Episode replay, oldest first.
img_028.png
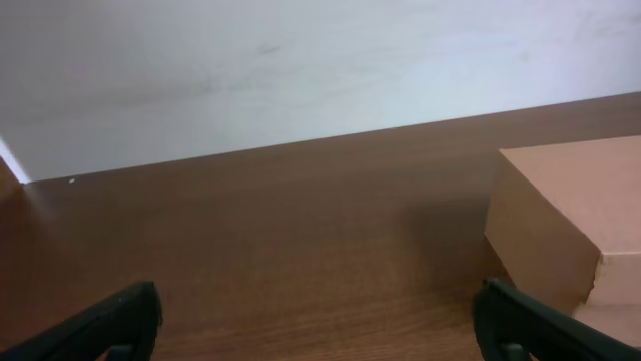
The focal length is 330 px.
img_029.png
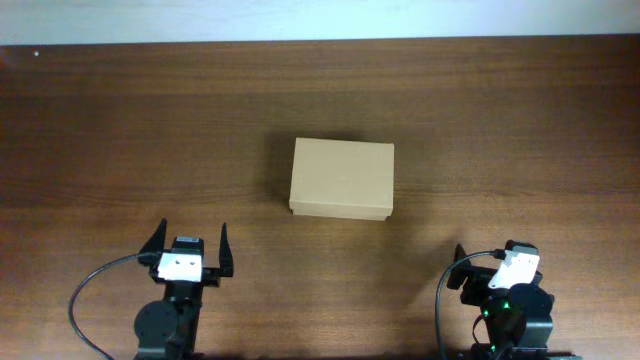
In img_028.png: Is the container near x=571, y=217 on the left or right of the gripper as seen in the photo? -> Right.
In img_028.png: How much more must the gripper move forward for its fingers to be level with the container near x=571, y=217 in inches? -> 4.2 inches.
